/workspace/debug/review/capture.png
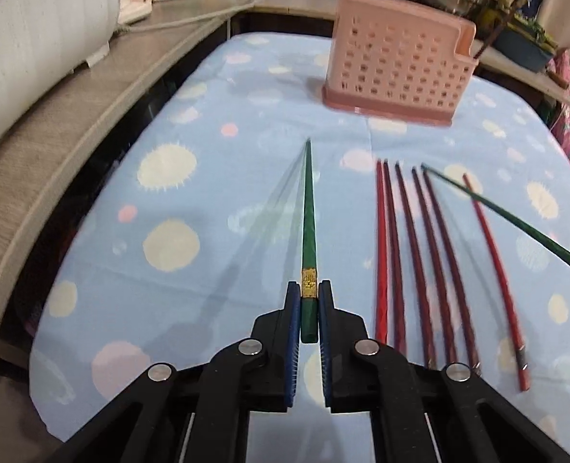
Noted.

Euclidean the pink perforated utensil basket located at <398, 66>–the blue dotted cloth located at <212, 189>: 24.7 cm
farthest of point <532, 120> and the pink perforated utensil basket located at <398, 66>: point <532, 120>
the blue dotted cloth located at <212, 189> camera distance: 25.9 cm
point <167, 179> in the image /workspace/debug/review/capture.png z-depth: 26.4 cm
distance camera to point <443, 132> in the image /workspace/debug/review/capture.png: 33.5 cm
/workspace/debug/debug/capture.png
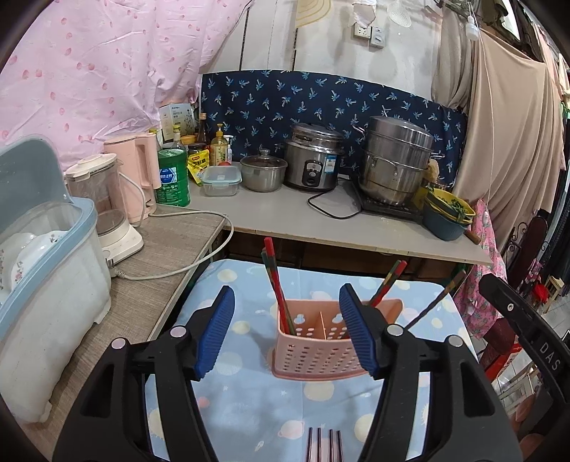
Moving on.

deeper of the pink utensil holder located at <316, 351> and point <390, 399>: the pink utensil holder located at <316, 351>
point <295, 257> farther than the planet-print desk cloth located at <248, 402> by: 50.7 cm
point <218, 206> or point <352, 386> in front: point <352, 386>
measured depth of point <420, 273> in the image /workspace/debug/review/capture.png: 21.8 cm
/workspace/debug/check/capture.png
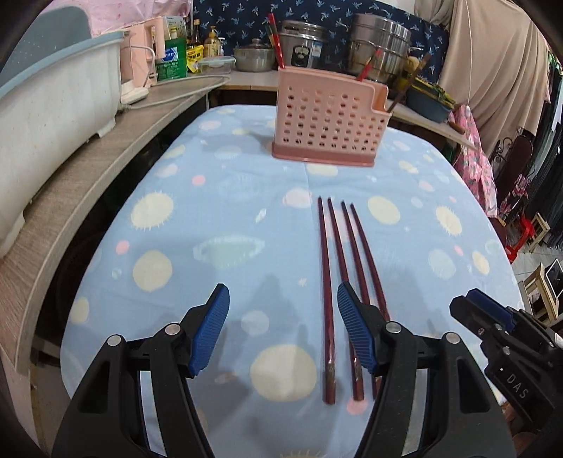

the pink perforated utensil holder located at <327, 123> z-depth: 29.2 cm
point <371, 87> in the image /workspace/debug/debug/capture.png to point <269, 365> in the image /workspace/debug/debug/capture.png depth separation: 51.0 cm
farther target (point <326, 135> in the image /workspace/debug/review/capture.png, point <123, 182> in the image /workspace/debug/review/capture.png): point <326, 135> in the image /workspace/debug/review/capture.png
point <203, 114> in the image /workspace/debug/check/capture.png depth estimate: 46.2 cm
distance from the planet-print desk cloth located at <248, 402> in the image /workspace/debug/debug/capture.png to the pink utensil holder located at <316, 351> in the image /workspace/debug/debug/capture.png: 14.9 cm
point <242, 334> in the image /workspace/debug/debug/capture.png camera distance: 37.4 cm
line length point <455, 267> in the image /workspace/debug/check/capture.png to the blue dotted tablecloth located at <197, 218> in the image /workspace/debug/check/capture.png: 35.0 cm
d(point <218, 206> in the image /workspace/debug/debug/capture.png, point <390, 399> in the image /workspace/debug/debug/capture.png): 72.3 cm
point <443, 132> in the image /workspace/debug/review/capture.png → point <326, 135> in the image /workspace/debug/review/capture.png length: 16.6 cm
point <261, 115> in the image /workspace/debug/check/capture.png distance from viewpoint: 46.5 cm
